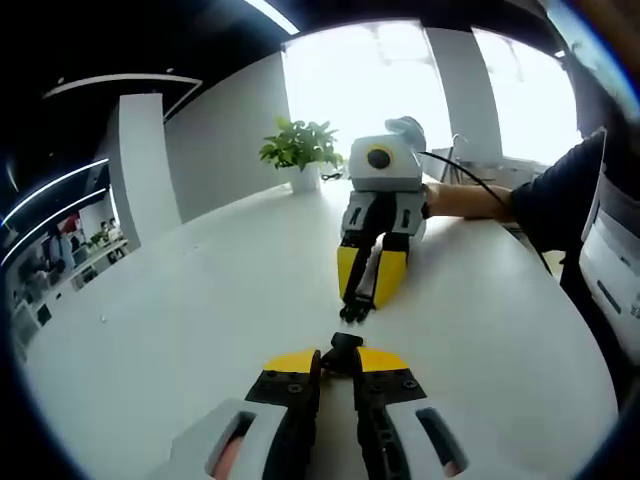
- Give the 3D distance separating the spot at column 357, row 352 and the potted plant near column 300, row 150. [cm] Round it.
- 86 centimeters
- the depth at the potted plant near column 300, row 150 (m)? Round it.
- 0.81 meters
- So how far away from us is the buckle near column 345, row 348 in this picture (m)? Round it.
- 0.12 meters
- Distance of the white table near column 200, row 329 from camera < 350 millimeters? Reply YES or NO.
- YES
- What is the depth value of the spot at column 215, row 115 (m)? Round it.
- 2.19 meters
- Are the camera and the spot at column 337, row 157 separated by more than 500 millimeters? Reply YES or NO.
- YES
